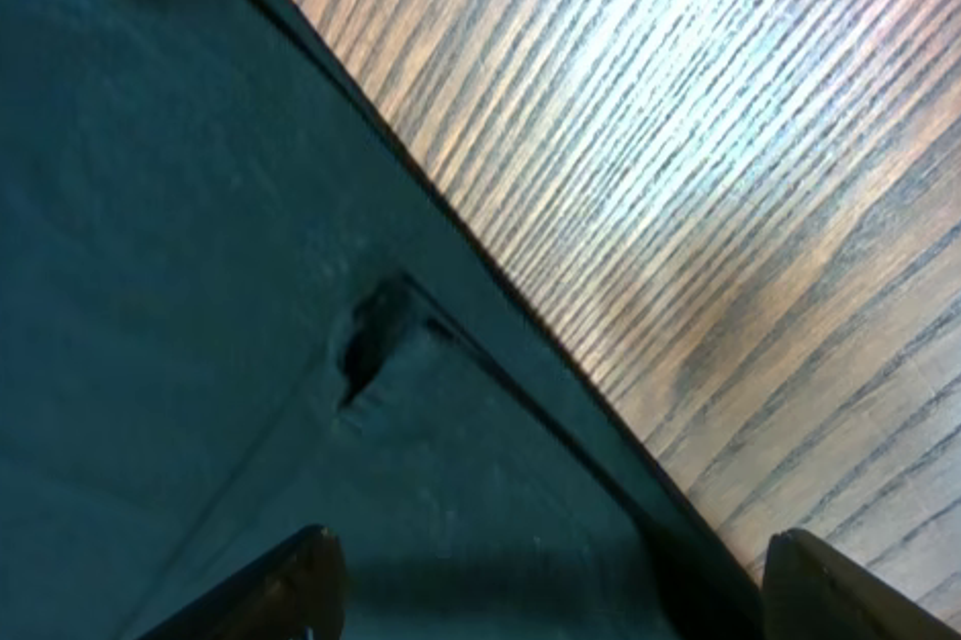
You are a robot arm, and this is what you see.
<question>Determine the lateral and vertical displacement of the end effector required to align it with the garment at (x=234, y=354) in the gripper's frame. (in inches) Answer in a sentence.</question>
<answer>Move 4.1 in left and 1.1 in down.</answer>
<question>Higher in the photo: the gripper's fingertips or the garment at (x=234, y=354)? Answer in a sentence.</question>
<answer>In the photo, the garment at (x=234, y=354) appears higher than the gripper's fingertips.</answer>
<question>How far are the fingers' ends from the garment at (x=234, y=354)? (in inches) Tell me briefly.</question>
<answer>Something like 6.3 in.</answer>
